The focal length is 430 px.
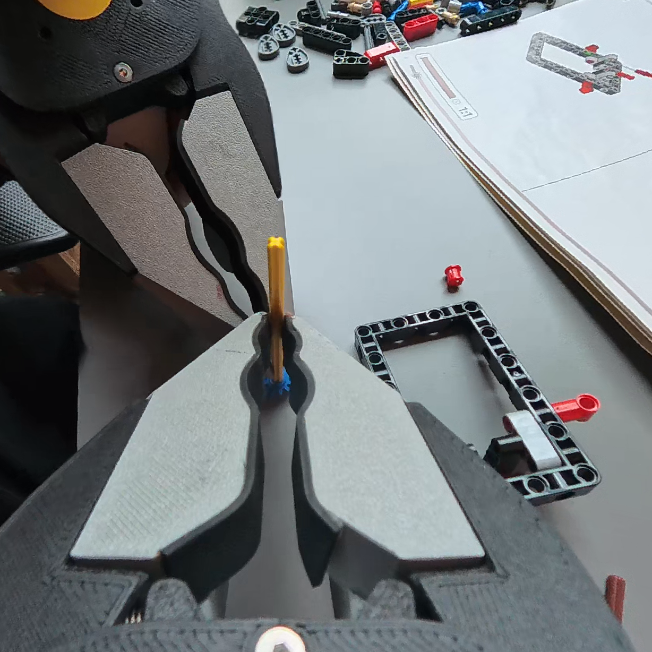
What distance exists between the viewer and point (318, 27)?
315mm

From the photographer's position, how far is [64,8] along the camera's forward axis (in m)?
0.130

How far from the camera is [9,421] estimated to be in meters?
0.192

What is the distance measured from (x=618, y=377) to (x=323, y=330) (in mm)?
123

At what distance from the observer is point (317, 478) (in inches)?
2.96

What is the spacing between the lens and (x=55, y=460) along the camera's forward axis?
188 millimetres

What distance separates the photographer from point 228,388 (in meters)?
0.096

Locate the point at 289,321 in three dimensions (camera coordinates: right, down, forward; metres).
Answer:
(-0.012, -0.001, 0.129)

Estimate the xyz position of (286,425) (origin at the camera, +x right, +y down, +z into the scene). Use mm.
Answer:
(-18, 43, 178)

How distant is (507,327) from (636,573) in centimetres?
10.0

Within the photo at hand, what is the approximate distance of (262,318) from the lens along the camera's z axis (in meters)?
0.128

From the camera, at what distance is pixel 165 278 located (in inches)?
5.68

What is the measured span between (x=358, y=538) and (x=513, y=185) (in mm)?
222

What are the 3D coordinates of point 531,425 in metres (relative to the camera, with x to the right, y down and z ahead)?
(0.070, 0.036, 0.156)

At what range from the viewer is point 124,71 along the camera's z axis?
0.137 metres

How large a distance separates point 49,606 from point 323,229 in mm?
206
